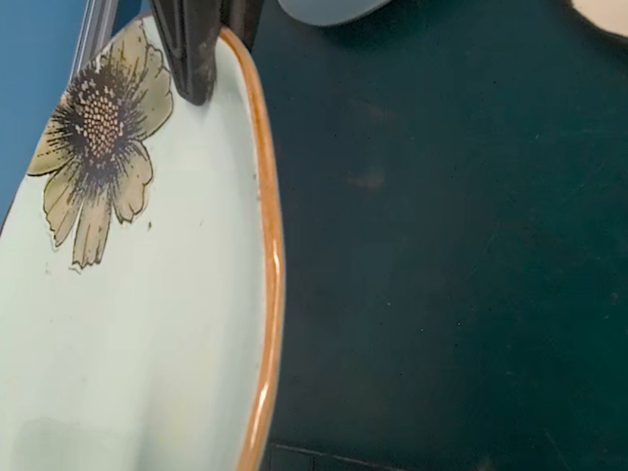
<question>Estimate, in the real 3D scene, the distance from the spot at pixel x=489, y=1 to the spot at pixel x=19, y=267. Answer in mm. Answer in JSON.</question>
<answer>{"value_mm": 298}</answer>
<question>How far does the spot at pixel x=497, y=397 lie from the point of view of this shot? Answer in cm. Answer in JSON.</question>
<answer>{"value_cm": 28.3}</answer>
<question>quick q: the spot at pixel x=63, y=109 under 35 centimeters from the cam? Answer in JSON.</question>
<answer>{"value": true}</answer>
